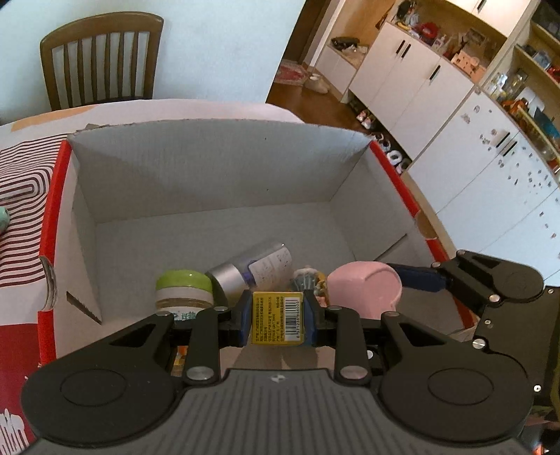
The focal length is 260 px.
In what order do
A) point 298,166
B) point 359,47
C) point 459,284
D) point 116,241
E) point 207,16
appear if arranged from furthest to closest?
point 359,47, point 207,16, point 298,166, point 116,241, point 459,284

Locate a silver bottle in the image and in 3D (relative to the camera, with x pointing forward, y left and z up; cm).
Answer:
(254, 268), at (20.2, 1.8, -2.7)

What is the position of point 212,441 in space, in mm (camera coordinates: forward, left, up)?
(38, 13, -40)

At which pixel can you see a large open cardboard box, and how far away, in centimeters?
(210, 168), 21.6 centimeters

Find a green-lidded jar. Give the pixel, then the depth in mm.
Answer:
(184,292), 170 mm

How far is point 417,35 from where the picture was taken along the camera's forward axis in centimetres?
147.6

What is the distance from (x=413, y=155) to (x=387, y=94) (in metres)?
0.554

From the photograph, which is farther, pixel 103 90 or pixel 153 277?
pixel 103 90

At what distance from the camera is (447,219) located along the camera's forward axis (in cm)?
155.0

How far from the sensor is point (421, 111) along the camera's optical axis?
60.73 inches

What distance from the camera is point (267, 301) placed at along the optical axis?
0.135 metres

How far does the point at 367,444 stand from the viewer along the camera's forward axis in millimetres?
36

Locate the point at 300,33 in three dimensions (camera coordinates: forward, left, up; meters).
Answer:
(2.152, -0.240, 2.087)

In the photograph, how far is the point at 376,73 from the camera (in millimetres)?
1800

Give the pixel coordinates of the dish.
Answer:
(364, 289)

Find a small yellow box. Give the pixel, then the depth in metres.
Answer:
(278, 317), 0.132 metres

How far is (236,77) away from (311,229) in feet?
3.212

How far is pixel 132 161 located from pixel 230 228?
119mm

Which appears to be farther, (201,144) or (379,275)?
(201,144)

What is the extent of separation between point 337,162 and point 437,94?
1.774 metres

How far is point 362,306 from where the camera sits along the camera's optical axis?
0.150 meters

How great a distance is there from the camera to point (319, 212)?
1.018 feet

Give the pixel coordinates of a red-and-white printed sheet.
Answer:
[21, 210]
